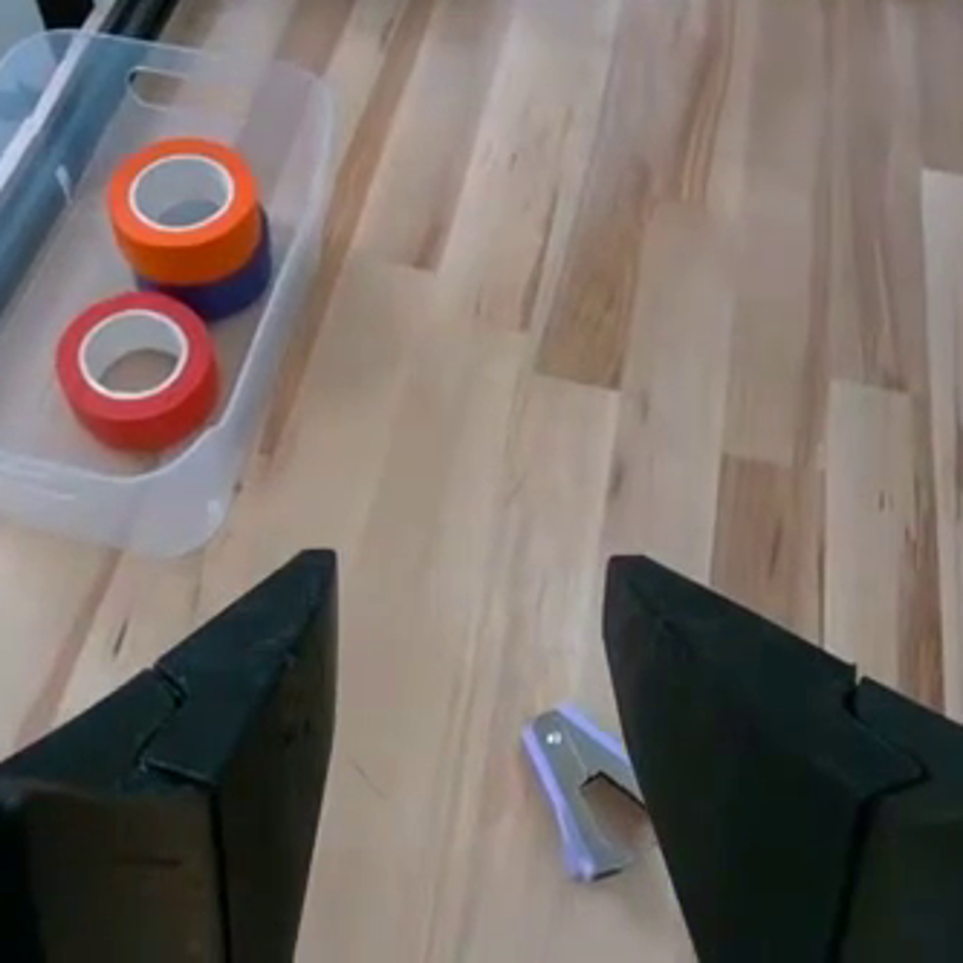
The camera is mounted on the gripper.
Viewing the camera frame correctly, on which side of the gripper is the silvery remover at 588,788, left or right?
right
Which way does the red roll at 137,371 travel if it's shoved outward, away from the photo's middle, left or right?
left
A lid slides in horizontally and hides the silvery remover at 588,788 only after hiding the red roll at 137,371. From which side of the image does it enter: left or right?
left
